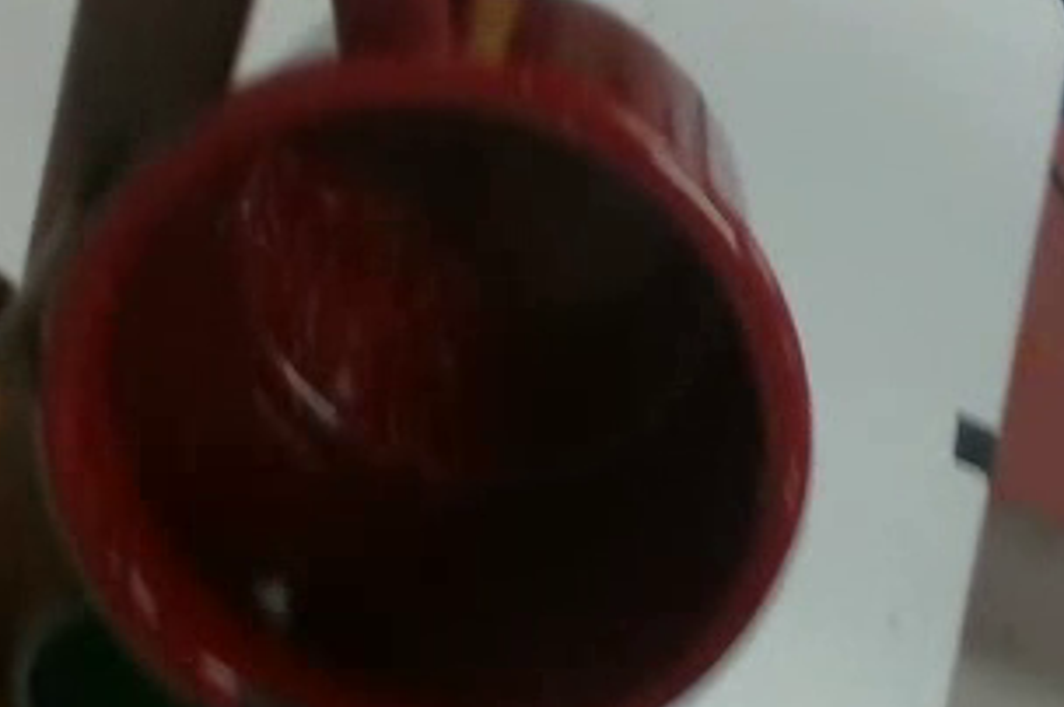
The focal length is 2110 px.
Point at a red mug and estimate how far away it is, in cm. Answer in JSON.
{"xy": [428, 421], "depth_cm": 36.2}
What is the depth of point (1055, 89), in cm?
72.4
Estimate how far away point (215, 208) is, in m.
0.323
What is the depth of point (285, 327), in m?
0.349
